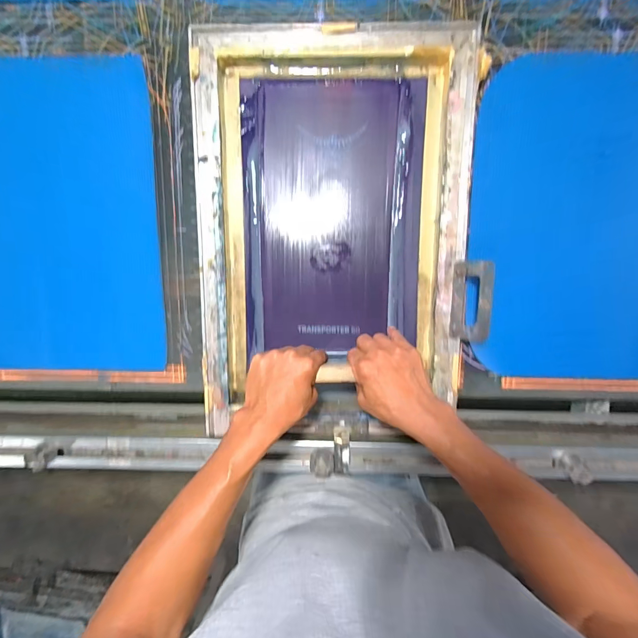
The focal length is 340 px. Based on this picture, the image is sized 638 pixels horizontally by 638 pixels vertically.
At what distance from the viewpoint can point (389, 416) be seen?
1.292 ft

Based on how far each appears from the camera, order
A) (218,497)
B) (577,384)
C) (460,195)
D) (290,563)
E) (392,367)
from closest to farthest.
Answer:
(290,563)
(218,497)
(392,367)
(460,195)
(577,384)

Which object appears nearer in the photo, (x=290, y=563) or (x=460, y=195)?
(x=290, y=563)

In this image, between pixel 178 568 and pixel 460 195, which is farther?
pixel 460 195

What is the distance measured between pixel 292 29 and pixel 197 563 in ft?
2.093

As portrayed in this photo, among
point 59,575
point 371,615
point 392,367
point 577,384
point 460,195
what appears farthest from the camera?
point 59,575

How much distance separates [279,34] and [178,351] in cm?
47.5

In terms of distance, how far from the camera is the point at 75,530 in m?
1.413

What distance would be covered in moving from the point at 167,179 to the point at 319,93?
25.7 cm

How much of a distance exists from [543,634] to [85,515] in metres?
1.709

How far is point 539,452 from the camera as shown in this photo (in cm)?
55.2

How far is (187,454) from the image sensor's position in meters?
0.577

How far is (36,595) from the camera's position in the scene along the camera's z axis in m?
1.105

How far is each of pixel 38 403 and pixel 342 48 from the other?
2.387 feet

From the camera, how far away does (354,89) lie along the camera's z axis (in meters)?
0.492

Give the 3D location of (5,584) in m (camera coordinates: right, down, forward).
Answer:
(-1.020, 0.865, 1.118)

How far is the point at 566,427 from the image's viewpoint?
1.792 feet

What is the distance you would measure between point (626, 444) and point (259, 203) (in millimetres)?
694

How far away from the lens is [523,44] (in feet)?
1.560

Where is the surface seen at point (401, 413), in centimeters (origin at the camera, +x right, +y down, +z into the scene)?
(9.4, 10.8, 38.9)

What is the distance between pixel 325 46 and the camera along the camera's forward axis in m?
0.459

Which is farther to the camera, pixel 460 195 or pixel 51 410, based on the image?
pixel 51 410

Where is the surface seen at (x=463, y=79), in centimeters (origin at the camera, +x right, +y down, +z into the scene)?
(19.3, -32.0, 45.9)
